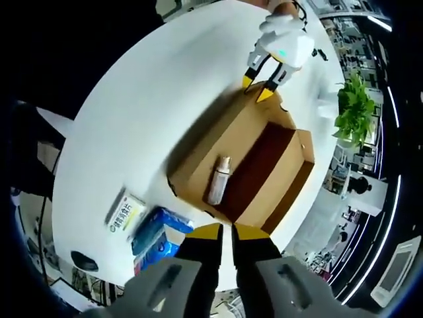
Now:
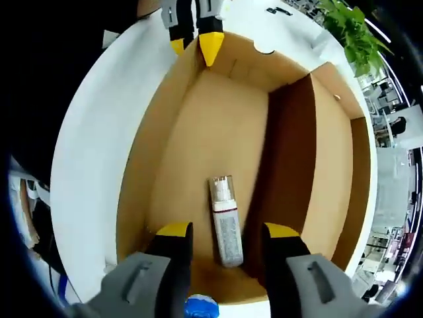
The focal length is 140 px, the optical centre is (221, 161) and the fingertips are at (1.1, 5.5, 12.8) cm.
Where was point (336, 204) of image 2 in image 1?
[269, 202]
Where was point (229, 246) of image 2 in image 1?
[216, 192]
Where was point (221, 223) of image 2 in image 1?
[218, 178]
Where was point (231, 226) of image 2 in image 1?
[221, 182]
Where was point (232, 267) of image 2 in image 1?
[210, 206]
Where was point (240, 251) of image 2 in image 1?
[221, 197]
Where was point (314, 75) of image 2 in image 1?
[297, 131]
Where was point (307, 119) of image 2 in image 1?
[279, 150]
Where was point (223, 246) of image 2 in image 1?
[212, 191]
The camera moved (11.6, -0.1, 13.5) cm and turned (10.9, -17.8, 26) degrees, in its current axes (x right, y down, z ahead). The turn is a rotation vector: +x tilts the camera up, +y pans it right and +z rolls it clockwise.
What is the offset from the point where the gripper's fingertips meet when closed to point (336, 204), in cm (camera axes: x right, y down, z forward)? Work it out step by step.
Same point in image 1: (269, 202)
Lens distortion: too large to triangulate
Estimated depth ≈ 14.0 cm
Right of the camera ≈ 16.2 cm
Down from the camera ≈ 6.0 cm
Offset = (right, down, depth) - fingertips = (16.2, 6.0, 14.0) - (1.1, 5.5, 12.8) = (15.1, 0.5, 1.2) cm
Would closing now pinch that exact spot? no
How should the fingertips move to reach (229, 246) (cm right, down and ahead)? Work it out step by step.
Same point in image 1: (216, 192)
Lens distortion: noticeable, but triangulation still works here
With the camera's turn undone = (216, 192) rotated by (-10.9, 17.8, -26) degrees = (283, 212)
Parallax in x = 283 - 229 = 54 px
Pixels from centre = 283 - 221 = 62 px
Depth = (focal length * move right - pixels from centre * move ahead) / parallax = (140 * 11.6 - 62 * 13.5) / 54 = (1624 - 837) / 54 = 787 / 54 = 14.6 cm
Right of the camera ≈ 0.9 cm
Down from the camera ≈ 10.2 cm
Offset = (right, down, depth) - fingertips = (0.9, 10.2, 14.6) - (1.1, 5.5, 12.8) = (-0.2, 4.7, 1.8) cm
Would closing now pinch that exact spot? no
